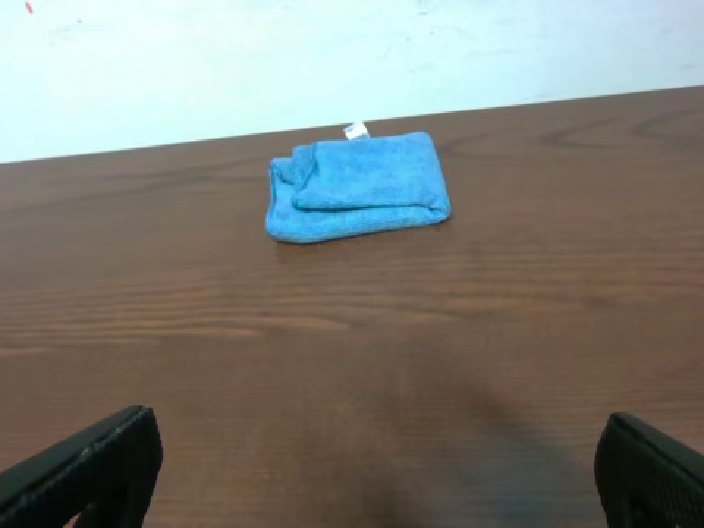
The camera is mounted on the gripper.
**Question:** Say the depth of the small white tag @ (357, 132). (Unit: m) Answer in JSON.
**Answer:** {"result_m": 0.493}

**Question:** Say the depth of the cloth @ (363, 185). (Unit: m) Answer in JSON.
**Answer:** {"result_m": 0.422}

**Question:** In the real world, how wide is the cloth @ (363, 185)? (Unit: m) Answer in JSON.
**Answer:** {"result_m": 0.153}

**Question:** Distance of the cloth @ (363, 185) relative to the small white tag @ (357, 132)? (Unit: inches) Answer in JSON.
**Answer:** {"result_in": 3.9}

